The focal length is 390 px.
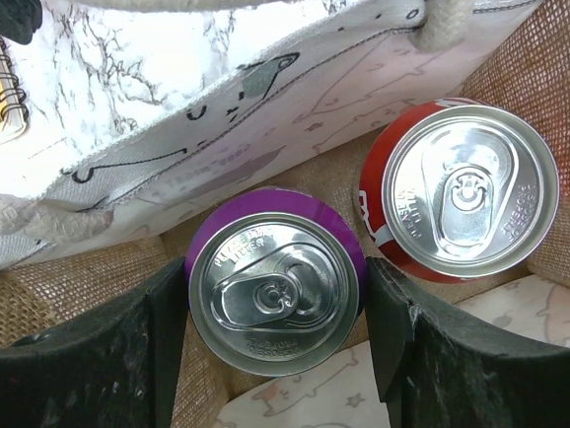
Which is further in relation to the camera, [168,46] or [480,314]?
[168,46]

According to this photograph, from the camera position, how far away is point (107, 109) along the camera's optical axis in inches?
10.10

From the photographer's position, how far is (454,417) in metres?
0.07

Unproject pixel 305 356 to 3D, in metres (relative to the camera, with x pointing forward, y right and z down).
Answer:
(0.125, 0.007, 0.046)

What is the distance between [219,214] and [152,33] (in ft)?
0.59

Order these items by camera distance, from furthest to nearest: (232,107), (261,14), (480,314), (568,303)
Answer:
(261,14) > (480,314) > (568,303) > (232,107)

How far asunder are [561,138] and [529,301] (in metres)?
0.11

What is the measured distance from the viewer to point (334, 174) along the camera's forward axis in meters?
0.24

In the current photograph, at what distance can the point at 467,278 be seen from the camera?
0.418 ft

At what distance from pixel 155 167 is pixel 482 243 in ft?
0.34

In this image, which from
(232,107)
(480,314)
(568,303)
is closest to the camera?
(232,107)

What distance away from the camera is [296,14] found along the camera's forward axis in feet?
0.77

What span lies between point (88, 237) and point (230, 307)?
4.8 cm

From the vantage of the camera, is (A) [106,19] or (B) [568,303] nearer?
(B) [568,303]

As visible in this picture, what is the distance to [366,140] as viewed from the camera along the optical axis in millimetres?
234

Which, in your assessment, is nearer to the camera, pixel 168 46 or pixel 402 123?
pixel 402 123

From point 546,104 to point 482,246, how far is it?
0.157 feet

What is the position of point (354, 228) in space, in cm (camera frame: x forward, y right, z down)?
(23.7, 4.3, 0.9)

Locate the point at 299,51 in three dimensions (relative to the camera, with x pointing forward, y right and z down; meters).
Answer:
(0.095, 0.004, -0.040)

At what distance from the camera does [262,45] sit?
0.24 metres

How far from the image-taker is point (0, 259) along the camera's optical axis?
0.375 ft

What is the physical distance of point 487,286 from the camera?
22.3cm
